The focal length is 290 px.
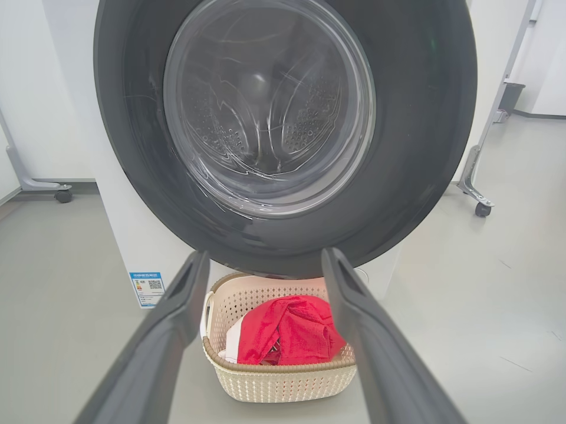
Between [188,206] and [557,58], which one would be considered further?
[557,58]

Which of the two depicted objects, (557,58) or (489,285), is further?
(557,58)

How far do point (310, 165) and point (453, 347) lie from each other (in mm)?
593

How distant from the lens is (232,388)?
0.457 meters

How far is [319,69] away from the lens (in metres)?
0.470

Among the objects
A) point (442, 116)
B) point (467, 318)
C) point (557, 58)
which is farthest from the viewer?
point (557, 58)

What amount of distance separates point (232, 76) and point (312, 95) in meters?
0.139

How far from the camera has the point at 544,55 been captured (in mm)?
2785

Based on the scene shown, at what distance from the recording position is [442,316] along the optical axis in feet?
2.662

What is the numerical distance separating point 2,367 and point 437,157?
760mm

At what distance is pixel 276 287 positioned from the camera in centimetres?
61.9

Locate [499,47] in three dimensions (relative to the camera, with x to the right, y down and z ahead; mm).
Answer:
(758, -576, 1053)

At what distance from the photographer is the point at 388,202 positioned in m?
0.380

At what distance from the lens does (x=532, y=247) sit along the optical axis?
1.132 m

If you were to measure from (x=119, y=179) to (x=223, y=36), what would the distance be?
1.002 ft

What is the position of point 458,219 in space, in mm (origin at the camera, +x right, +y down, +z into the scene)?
(734, 36, 1250)

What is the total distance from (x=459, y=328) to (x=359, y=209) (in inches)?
24.20

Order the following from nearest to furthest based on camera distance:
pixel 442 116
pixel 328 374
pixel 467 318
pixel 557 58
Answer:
pixel 442 116 → pixel 328 374 → pixel 467 318 → pixel 557 58

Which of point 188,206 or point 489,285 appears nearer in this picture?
point 188,206

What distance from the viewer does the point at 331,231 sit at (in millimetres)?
425

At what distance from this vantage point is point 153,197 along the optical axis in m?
0.489

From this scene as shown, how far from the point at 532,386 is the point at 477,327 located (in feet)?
0.559

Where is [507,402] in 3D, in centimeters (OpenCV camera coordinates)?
(48.7, 41.2, 61.1)
